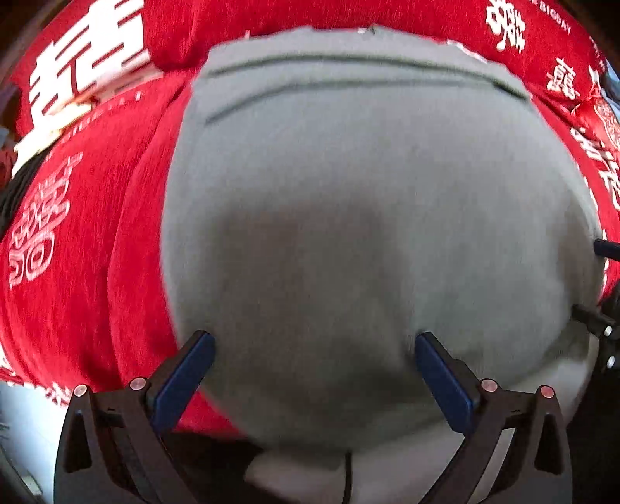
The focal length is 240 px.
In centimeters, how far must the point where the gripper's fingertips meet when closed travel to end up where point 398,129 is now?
12.5

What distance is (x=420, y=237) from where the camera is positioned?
0.11 meters

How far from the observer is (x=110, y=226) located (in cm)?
16.3

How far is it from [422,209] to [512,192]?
0.07m

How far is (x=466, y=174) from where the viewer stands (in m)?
0.11

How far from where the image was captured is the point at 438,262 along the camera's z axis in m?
0.11

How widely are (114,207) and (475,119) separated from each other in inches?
12.67

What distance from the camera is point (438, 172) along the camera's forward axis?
0.363 ft

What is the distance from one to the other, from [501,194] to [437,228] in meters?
0.05

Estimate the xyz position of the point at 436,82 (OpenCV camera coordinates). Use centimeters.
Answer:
(10.5, -15.4, 13.7)

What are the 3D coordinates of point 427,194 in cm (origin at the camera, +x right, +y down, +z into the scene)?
(6.0, -3.6, 11.0)

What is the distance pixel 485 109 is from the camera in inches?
5.07

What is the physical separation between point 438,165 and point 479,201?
0.03 m

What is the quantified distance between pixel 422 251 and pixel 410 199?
0.03m

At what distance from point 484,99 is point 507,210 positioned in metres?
0.13

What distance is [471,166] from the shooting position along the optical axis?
0.11 m

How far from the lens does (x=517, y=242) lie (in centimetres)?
10.0

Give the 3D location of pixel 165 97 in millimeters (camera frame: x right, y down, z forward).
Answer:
(-196, -222, 215)

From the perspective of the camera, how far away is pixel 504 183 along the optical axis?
0.340 feet
